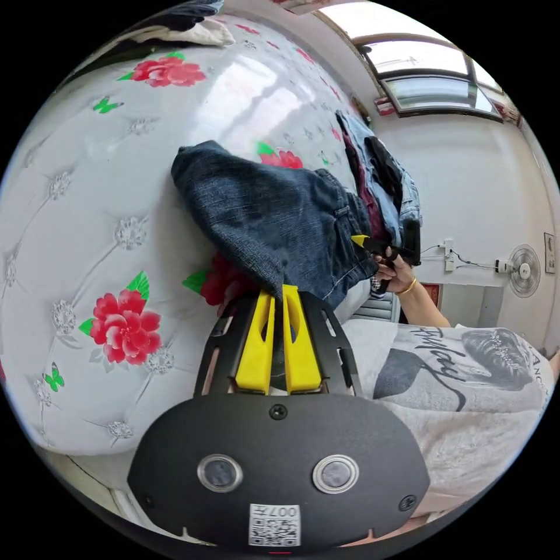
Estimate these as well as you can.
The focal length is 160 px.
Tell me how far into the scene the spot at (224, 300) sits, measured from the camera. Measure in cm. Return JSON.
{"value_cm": 21.2}
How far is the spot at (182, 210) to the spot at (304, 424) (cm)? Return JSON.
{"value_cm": 22.3}
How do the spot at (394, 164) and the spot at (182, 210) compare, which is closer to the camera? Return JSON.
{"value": "spot at (182, 210)"}
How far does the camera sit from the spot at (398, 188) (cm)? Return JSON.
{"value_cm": 65.2}
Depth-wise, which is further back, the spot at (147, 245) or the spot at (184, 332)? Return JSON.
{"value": "spot at (184, 332)"}
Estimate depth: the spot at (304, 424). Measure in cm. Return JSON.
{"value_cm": 4.2}
